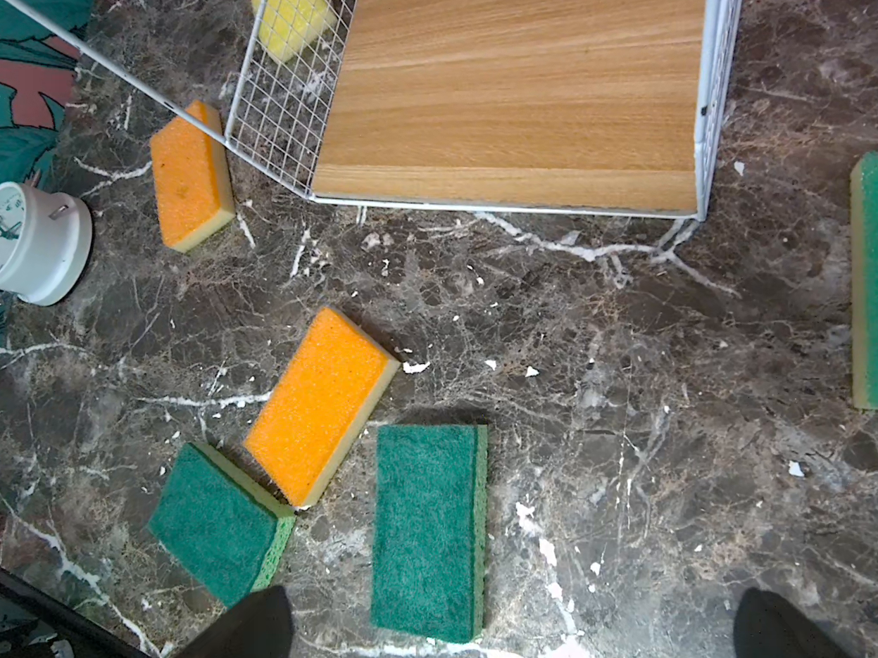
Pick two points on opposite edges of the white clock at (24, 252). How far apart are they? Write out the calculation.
True span ≈ 10.1 cm
Opposite edges: (9, 293), (48, 193)
Span in pixels = sqrt((48 - 9)^2 + (293 - 193)^2) = 107 px
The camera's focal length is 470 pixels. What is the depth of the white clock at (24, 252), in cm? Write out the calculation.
Distance = focal length * true span / span in pixels = 470 * 10.1 / 107 = 44.4 cm
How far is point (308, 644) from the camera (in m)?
0.33
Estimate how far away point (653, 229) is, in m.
0.29
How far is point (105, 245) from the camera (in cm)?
49.6
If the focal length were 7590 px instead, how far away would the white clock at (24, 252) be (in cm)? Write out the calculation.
Distance = focal length * true span / span in pixels = 7590 * 10.1 / 107 = 716.4 cm
